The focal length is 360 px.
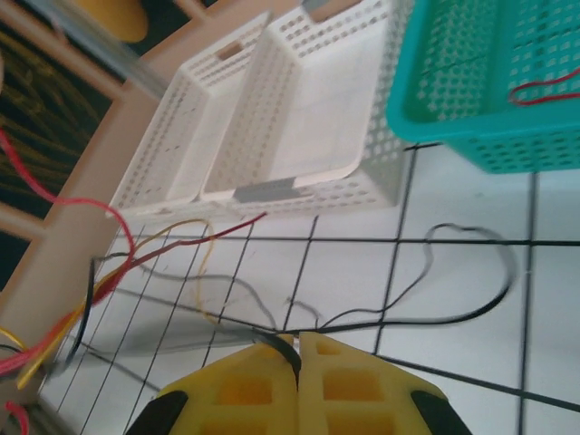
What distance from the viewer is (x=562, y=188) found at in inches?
9.95

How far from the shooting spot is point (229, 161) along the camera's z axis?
0.436m

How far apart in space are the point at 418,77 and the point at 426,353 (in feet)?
0.655

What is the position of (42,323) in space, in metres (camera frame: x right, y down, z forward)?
(-0.478, 0.198, 0.684)

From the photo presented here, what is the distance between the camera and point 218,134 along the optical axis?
633 millimetres

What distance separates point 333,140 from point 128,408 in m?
0.419

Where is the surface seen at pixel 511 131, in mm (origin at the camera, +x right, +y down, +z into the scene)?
(115, -46, 184)

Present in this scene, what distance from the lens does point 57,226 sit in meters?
0.714

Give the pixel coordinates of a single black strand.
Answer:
(435, 313)

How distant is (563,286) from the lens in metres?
0.226

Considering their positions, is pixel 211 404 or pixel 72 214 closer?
pixel 211 404

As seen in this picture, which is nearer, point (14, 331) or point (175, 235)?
point (175, 235)

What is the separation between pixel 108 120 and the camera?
0.799 metres

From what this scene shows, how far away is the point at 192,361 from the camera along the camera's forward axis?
16.20 inches

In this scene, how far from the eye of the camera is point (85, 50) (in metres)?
0.768

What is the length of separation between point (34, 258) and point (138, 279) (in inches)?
10.46

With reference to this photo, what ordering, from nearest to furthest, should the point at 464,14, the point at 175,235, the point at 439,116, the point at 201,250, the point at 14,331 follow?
1. the point at 439,116
2. the point at 464,14
3. the point at 201,250
4. the point at 175,235
5. the point at 14,331

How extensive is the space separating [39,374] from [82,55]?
25.88 inches
